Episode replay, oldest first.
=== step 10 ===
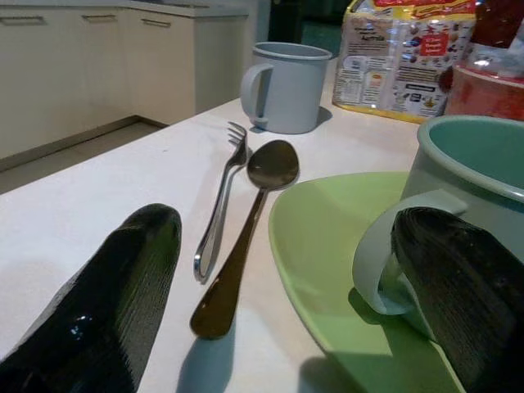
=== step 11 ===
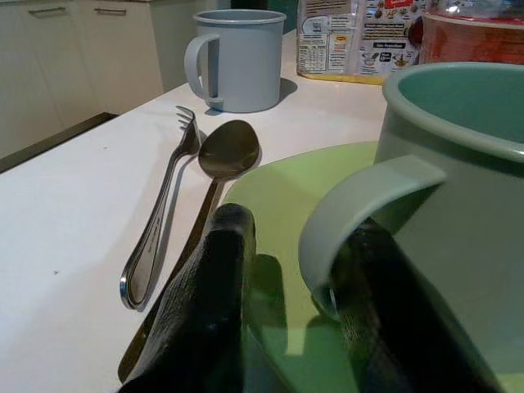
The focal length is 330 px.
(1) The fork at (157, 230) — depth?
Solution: 17 centimeters
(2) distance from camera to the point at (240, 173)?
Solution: 21 centimeters
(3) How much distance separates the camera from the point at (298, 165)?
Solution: 20 centimeters
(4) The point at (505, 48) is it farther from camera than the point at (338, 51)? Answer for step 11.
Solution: Nope
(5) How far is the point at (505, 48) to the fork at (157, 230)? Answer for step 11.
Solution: 27 centimeters
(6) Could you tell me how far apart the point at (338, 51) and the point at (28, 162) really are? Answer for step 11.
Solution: 32 centimeters
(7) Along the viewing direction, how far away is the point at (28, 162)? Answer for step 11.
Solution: 24 centimeters
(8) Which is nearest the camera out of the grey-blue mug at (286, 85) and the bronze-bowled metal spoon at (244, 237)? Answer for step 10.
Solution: The bronze-bowled metal spoon
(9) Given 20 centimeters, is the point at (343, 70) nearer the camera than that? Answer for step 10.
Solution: Nope
